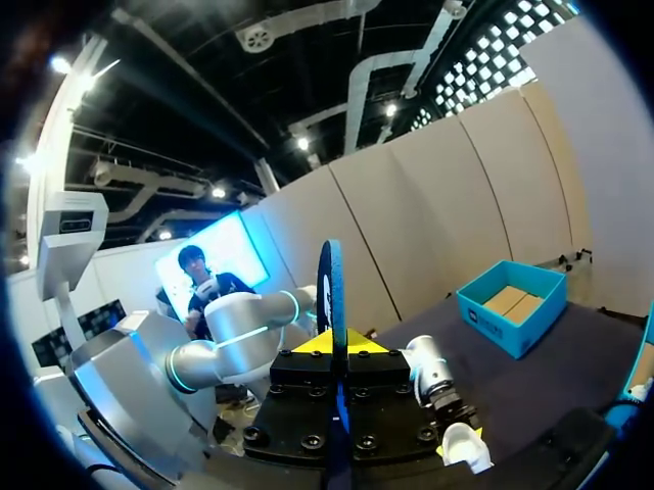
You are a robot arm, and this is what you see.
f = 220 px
i need the depth for point (268,224)
(in feet) Roughly is fine. Tell me briefly.
Maybe 7 ft.
Please report the distance between the lens and point (388,303). (in feet) Roughly is fine. Tell me briefly.
7 ft or so.
How far is point (377,119) from me, looking through this camera? (in feet) Roughly is fine. Tell me briefly.
Approximately 16 ft.
Can you measure point (385,272) to point (400,345)? (in feet) Roughly is fine. Tell me briefly.
About 4 ft, straight-line.
dist point (377,119) to point (207,195)? (in feet) Roughly is fine. Tell me briefly.
Around 16 ft.
I need to know which is nearer the camera, point (385,272) or point (401,77). Tell me briefly.
Pretty sure it's point (385,272).
Find the real distance, not the image one, between point (401,77) and point (388,303). (in feet) Roughly is fine. Tell me briefly.
About 16 ft, straight-line.
Depth of point (207,195) from the viewer? (in feet) Roughly is fine. Tell me briefly.
It's roughly 16 ft from the lens.
